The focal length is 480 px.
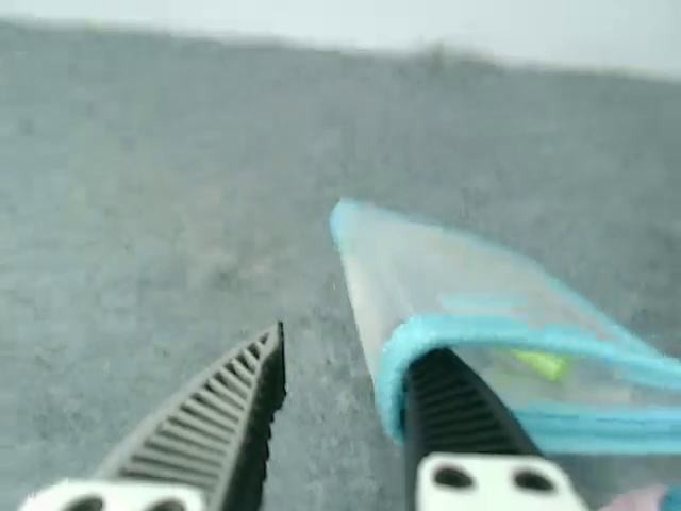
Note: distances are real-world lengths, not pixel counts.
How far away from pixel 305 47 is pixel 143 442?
413 millimetres

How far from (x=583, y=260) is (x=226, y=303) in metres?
0.232

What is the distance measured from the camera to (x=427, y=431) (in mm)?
89

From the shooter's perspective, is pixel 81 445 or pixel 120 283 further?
pixel 120 283

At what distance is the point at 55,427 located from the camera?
0.811 ft

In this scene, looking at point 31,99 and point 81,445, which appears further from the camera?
point 31,99

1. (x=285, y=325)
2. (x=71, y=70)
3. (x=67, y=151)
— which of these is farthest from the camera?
(x=71, y=70)

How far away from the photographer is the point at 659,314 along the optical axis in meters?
0.297

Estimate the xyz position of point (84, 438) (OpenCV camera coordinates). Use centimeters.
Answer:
(-12.9, 9.1, 24.5)

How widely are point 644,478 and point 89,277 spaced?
12.50 inches

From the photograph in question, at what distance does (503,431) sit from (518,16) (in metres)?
0.396

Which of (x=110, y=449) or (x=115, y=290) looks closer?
(x=110, y=449)

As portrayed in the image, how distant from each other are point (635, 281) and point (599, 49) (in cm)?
21.4

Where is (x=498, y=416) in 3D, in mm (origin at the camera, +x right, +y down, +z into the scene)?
(30, 30, 90)

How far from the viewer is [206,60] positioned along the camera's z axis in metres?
0.421

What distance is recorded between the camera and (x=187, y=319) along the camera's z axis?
0.930 ft

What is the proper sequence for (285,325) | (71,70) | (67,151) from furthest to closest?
1. (71,70)
2. (67,151)
3. (285,325)

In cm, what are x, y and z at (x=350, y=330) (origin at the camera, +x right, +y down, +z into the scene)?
(0.7, 4.3, 28.3)

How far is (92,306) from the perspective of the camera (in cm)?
28.7

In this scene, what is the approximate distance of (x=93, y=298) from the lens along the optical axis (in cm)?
29.0

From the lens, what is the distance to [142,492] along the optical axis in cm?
7.0

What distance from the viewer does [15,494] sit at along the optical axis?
0.229 metres

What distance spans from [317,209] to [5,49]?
12.97 inches
